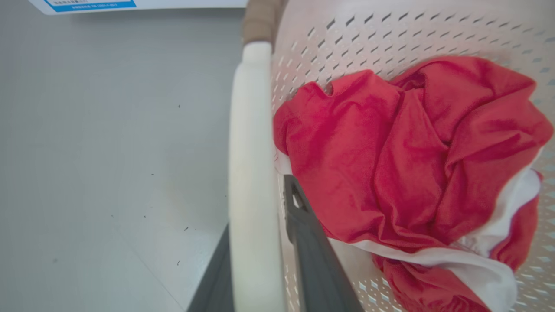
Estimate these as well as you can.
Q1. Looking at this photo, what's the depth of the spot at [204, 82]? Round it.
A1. The estimated depth of the spot at [204, 82] from the camera is 8 in.

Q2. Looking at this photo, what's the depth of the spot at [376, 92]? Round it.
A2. The estimated depth of the spot at [376, 92] from the camera is 7 in.

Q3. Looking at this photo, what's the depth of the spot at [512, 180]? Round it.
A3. The estimated depth of the spot at [512, 180] from the camera is 5 in.

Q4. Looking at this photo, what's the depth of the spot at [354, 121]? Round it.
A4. The estimated depth of the spot at [354, 121] from the camera is 7 in.

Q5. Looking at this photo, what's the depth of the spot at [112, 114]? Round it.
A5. The estimated depth of the spot at [112, 114] from the camera is 7 in.

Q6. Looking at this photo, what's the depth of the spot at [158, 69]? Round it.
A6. The estimated depth of the spot at [158, 69] from the camera is 8 in.

